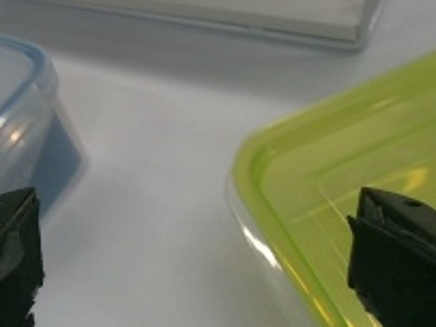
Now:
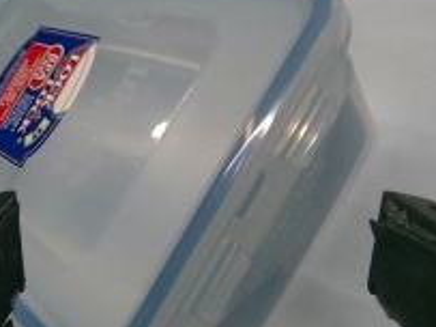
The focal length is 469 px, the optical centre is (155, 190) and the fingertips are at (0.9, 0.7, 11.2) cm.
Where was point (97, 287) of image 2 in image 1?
out of view
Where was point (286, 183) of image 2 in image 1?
[1, 169]
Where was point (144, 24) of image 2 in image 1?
out of view
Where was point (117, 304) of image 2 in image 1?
out of view
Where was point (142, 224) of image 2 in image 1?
out of view
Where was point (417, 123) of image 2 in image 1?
[113, 159]
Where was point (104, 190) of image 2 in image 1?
out of view
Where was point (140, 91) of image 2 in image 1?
out of view
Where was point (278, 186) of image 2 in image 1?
out of view
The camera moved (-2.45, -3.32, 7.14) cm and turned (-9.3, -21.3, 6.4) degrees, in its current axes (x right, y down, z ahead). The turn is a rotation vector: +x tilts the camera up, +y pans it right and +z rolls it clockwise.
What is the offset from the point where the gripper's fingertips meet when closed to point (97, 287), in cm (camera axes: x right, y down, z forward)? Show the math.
Same point in image 1: out of view, so can't triangulate
Estimated depth ≈ 11.9 cm
Right of the camera = (x − centre x) × depth ÷ focal length = (97 − 155) × 11.9 ÷ 469 = -1.5 cm
Down from the camera = (y − centre y) × depth ÷ focal length = (287 − 190) × 11.9 ÷ 469 = 2.5 cm
Offset = (right, down, depth) − fingertips = (-1.5, 2.5, 11.9) − (0.9, 0.7, 11.2) = (-2.4, 1.8, 0.7) cm
Between the fingers? no
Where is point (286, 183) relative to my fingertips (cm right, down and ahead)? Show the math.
Same point in image 1: (1, 169)
Lens distortion: small
With the camera's turn undone = (1, 169) rotated by (9.3, 21.3, -6.4) degrees = (174, 101)
Shift in x = 174 − 286 = -112 px
Pixels from centre = 174 − 155 = 19 px
Depth = (focal length × move right − pixels from centre × move ahead) ÷ shift = (469 × (-2.45) − 19 × 7.14) ÷ (-112) = (-1149.05 − 135.66) ÷ (-112) = -1284.71 ÷ (-112) = 11.5 cm
Right of the camera = (x − centre x) × depth ÷ focal length = (286 − 155) × 11.5 ÷ 469 = 3.2 cm
Down from the camera = (y − centre y) × depth ÷ focal length = (183 − 190) × 11.5 ÷ 469 = -0.2 cm
Offset = (right, down, depth) − fingertips = (3.2, -0.2, 11.5) − (0.9, 0.7, 11.2) = (2.3, -0.9, 0.3) cm
Between the fingers? maybe
